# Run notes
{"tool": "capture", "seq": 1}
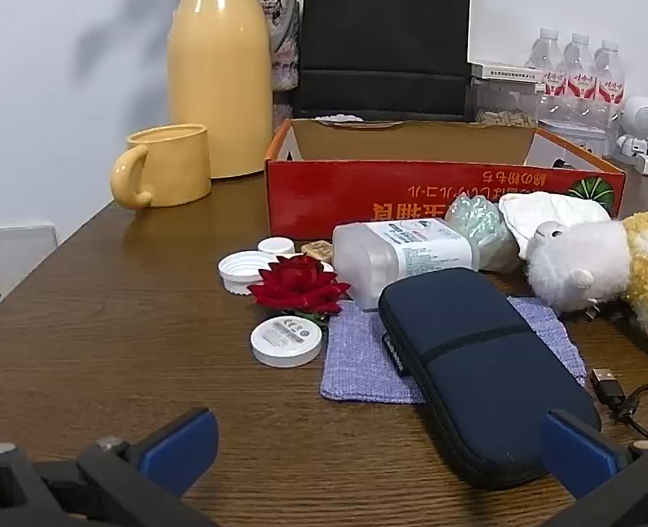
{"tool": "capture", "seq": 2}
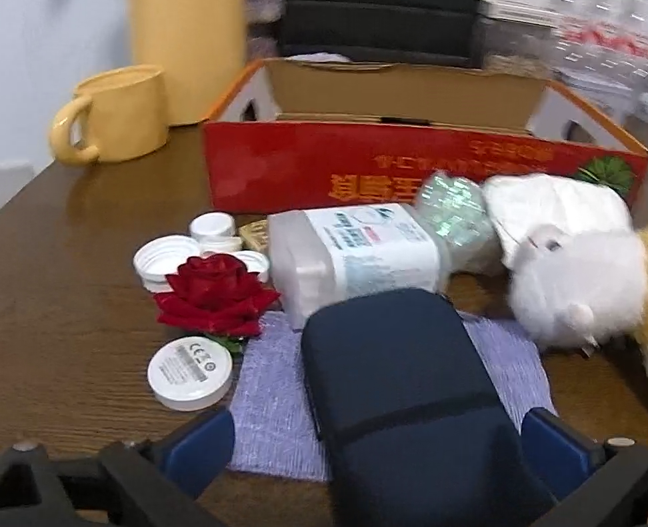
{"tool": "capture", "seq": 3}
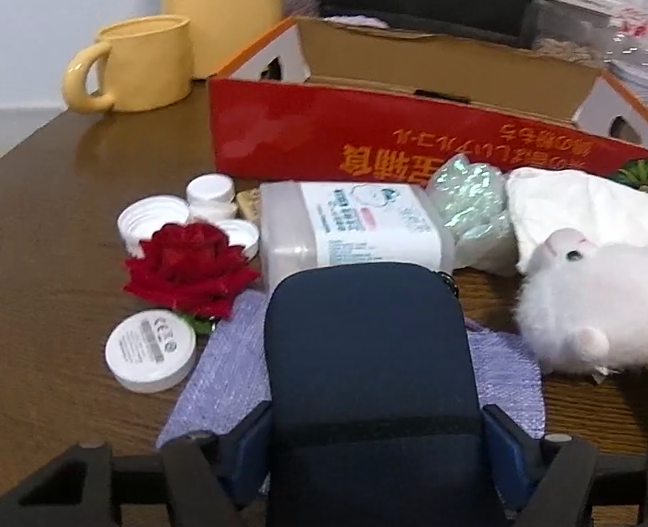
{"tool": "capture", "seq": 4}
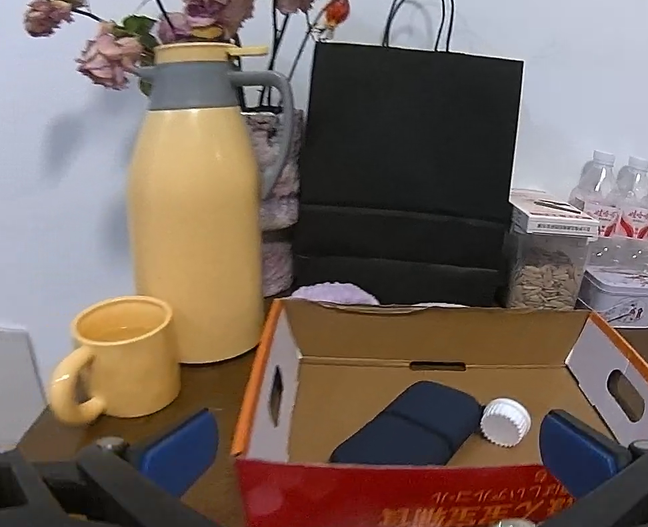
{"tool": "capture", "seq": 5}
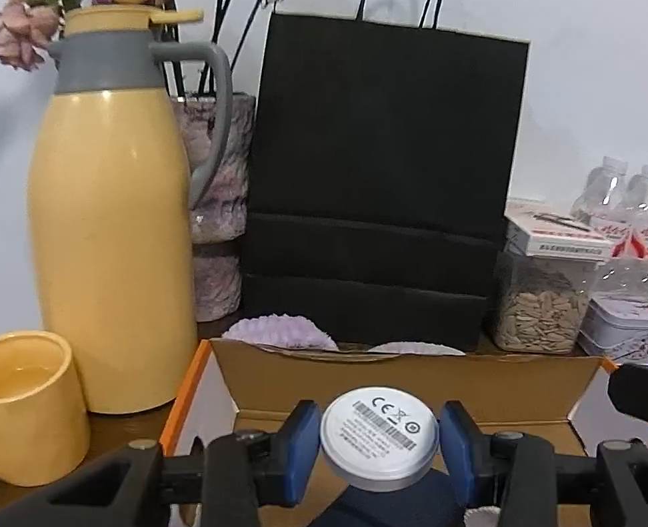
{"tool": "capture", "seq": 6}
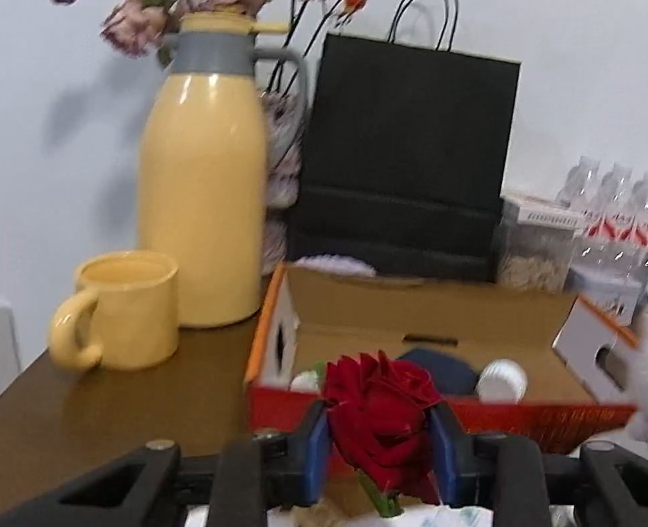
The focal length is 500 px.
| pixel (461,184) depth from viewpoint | 59.9 centimeters |
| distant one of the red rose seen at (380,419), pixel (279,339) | pixel (279,339) |
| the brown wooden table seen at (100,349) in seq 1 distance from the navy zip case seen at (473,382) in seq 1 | 22.2 centimeters |
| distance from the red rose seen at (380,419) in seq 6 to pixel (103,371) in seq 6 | 33.5 centimeters |
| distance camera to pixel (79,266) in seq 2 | 30.5 centimeters |
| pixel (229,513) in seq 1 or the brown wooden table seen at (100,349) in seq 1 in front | pixel (229,513) in seq 1 |
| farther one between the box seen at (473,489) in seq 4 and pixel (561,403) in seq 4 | pixel (561,403) in seq 4 |
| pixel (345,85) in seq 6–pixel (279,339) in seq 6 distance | 34.5 centimeters |
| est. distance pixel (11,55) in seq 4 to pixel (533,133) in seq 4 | 85.3 centimeters |
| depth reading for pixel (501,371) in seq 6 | 37.5 centimeters |
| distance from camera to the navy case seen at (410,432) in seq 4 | 34.9 centimeters |
